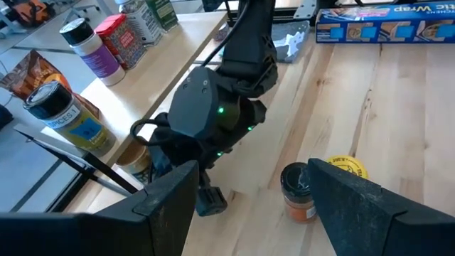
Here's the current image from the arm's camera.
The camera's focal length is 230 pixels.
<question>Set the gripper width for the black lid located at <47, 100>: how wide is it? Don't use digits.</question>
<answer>forty-two millimetres</answer>
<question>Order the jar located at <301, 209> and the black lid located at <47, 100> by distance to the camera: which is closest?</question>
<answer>the black lid</answer>
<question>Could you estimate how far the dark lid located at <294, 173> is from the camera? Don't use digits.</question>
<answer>two hundred seventy-six millimetres</answer>
